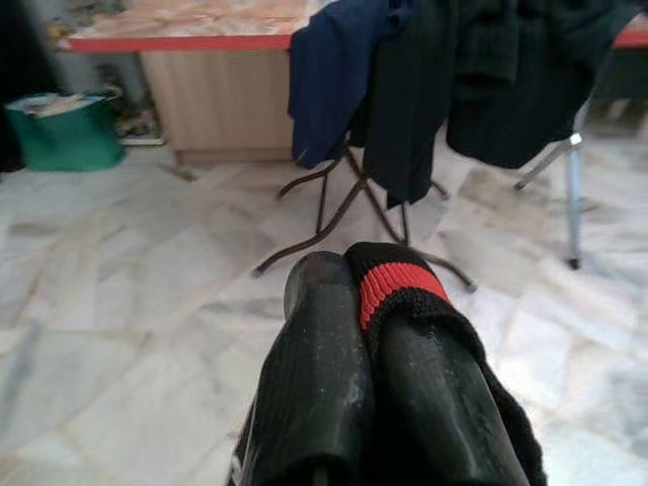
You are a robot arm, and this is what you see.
Looking at this photo, what's the depth of point (487,101)? Tell me briefly.
Maybe 54.3 centimetres.
Estimate, in the real 3D scene, the distance from point (487,101) to point (253,297). Tell me briefly.
76.3 centimetres
distance from camera to point (427,62)? Tell me briefly.
Maybe 51.5 centimetres.
What distance is point (60,279) from the camera at? Tell me briefly.
Estimated at 117.4 centimetres.
Checking: how far is point (253,297) from my camera right now? Tell me briefly.
Maybe 109.5 centimetres.
What's the distance from my viewpoint to point (390,281)? Answer in a sentence.
That's 7.0 centimetres.
Tell me the distance from the viewpoint to point (100,454). Tell me briefly.
Maybe 80.8 centimetres.
Can you tell how far point (222,406) is from the camera? Tell me briefly.
About 87.0 centimetres from the camera.
